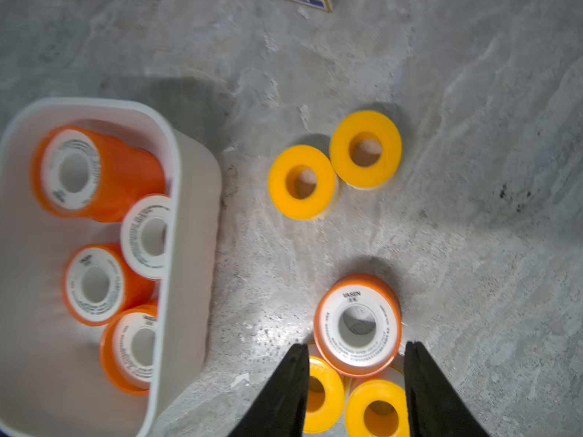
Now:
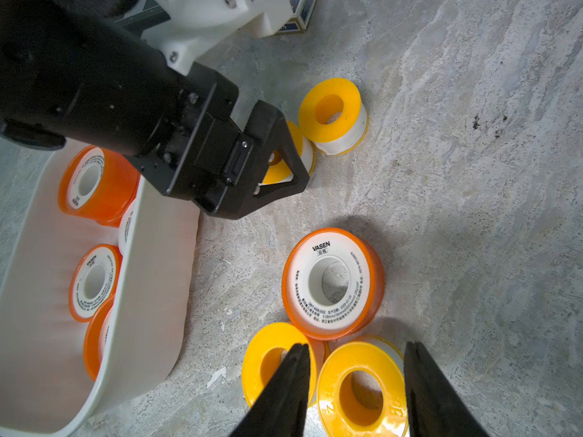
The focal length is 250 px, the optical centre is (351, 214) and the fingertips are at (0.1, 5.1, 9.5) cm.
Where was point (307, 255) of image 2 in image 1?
[337, 299]
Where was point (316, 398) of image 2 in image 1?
[344, 417]
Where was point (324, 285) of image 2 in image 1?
[346, 318]
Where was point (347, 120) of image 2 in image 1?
[385, 169]
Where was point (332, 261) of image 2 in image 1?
[357, 302]
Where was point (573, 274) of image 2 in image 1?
[547, 338]
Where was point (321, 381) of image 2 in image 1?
[348, 406]
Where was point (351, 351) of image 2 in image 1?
[374, 386]
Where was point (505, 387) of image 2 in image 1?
[482, 408]
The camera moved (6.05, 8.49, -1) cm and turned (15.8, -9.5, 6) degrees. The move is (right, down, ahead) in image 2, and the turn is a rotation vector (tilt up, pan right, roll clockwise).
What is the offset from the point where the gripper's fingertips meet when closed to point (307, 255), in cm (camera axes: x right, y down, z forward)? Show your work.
Match in image 1: (337, 299)
Lens distortion: small
Without the rotation = (337, 299) rotated by (-15.8, 9.5, -6) degrees = (394, 386)
Shift in y = 386 - 255 = 131 px
Pixels from centre = 386 - 214 = 172 px
Depth = (focal length · move down - pixels from centre · move ahead) / shift = (250 · 8.49 - 172 · (-1)) / 131 = (2122.5 - (-172)) / 131 = 2294.5 / 131 = 17.5 cm
Right of the camera ≈ -3.1 cm
Down from the camera ≈ 2.6 cm
From the fingertips = (right, down, depth) - fingertips = (-3.1, 2.6, 17.5) - (0.1, 5.1, 9.5) = (-3.2, -2.5, 8.0) cm
Between the fingers? no
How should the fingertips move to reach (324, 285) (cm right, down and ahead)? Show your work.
Match in image 1: (346, 318)
Lens distortion: small
Without the rotation = (346, 318) rotated by (-15.8, 9.5, -6) degrees = (408, 412)
Shift in y = 412 - 285 = 127 px
Pixels from centre = 412 - 214 = 198 px
Depth = (focal length · move down - pixels from centre · move ahead) / shift = (250 · 8.49 - 198 · (-1)) / 127 = (2122.5 - (-198)) / 127 = 2320.5 / 127 = 18.3 cm
Right of the camera ≈ -2.0 cm
Down from the camera ≈ 4.9 cm
From the fingertips = (right, down, depth) - fingertips = (-2.0, 4.9, 18.3) - (0.1, 5.1, 9.5) = (-2.1, -0.2, 8.8) cm
Between the fingers? no
